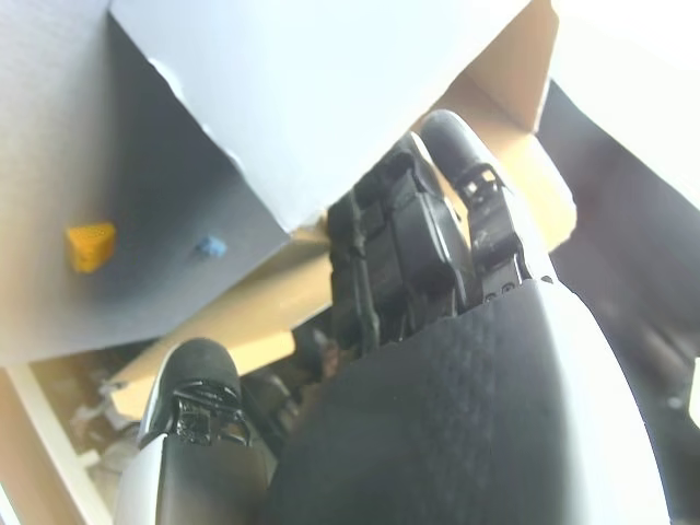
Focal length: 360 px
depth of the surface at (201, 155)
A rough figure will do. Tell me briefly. Maybe 0.30 meters.
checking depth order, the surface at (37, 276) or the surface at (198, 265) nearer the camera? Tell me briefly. The surface at (37, 276) is the nearer one.
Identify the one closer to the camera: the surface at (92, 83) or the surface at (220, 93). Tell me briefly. The surface at (220, 93) is closer.
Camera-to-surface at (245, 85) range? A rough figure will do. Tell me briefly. 0.15 meters from the camera.
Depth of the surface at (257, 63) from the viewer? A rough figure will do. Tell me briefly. Depth: 0.15 meters.
